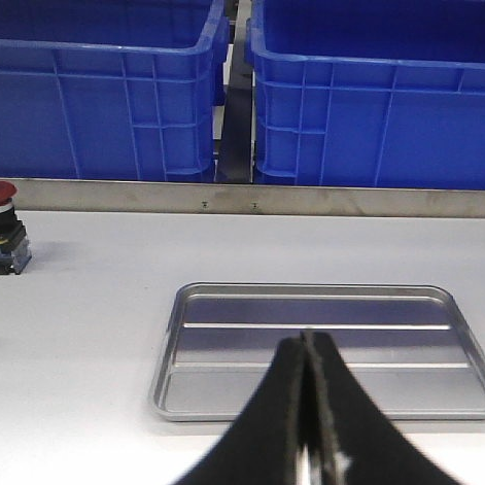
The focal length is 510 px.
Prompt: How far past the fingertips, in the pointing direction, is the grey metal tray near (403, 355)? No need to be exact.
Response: 23 centimeters

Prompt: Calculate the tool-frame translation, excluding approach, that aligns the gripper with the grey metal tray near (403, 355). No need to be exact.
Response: 8 centimeters right / 15 centimeters down

